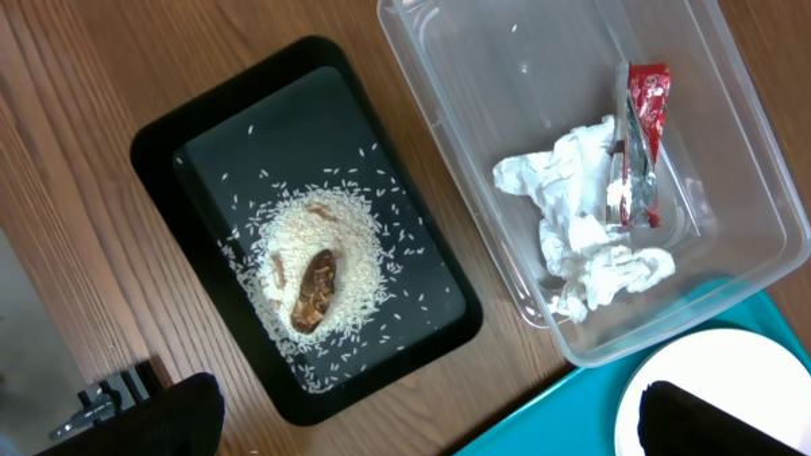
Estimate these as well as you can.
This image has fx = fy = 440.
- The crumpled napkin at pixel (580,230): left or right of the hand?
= right
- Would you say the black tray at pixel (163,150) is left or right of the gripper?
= left
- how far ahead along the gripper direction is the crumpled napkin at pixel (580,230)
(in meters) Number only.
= 0.237
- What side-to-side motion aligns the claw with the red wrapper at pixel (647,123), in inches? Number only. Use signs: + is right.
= 6.5
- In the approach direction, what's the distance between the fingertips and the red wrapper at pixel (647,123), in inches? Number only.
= 10.7
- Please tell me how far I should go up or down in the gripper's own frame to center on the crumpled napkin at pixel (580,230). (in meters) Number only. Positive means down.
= 0.066
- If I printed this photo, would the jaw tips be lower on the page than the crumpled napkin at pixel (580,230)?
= yes
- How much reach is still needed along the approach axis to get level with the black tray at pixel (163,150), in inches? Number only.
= 11.2
